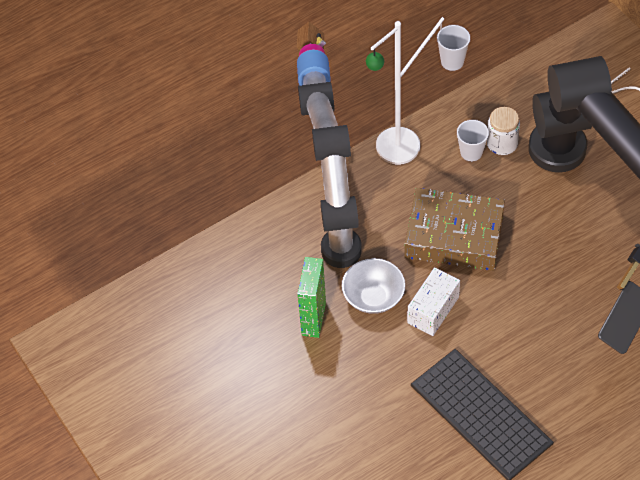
Measured in 3D, the distance from the cup @ (453, 46) to the box @ (454, 229) is 0.44 m.
The range from the camera to the cup @ (453, 46) is 3.83 m.
The jar @ (503, 130) lies at roughly 3.80 m from the camera.
From the spot at (496, 417) to the jar @ (503, 130) it is 0.70 m.
The camera sees the box @ (454, 229) at a depth of 3.70 m.
